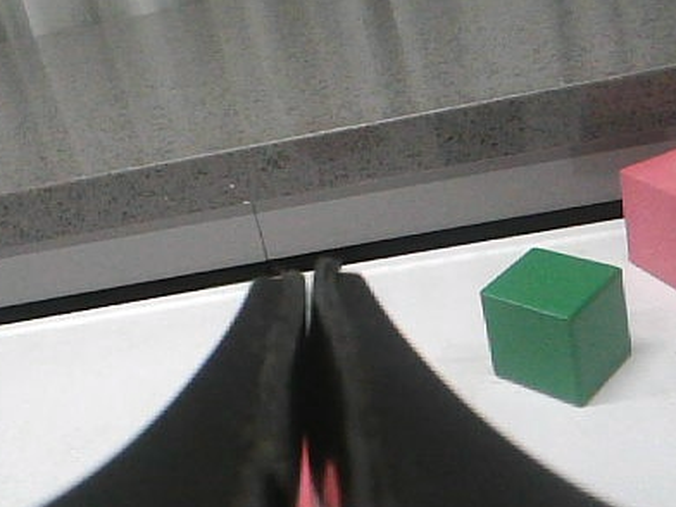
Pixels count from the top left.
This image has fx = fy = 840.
From where this photo was taken, how far away is the green cube? Reply in plain English.
38.7 centimetres from the camera.
How wide is the green cube, for grasping purposes? Reply in plain English.
Looks like 7.4 centimetres.
